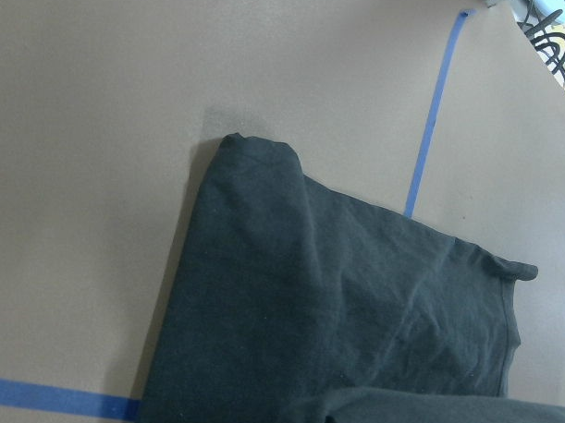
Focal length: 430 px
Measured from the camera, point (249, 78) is 237 mm away.
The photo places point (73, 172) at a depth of 186 mm.
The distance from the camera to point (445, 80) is 348 mm.
